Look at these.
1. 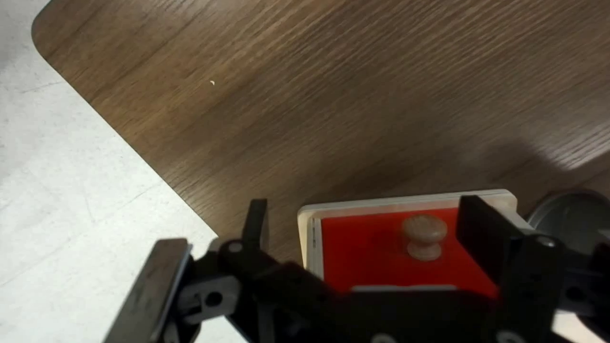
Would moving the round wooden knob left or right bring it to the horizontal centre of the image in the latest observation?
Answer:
left
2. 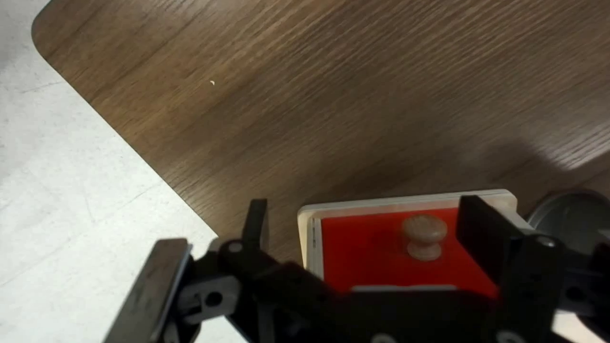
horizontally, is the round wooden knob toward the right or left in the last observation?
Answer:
right
